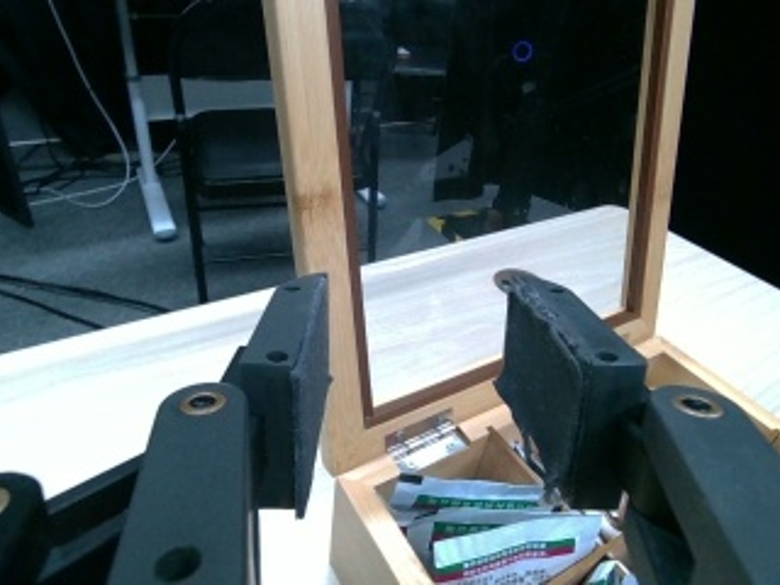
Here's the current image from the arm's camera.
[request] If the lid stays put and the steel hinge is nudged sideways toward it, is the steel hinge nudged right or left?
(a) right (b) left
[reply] b
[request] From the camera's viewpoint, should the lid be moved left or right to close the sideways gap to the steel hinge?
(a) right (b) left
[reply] a
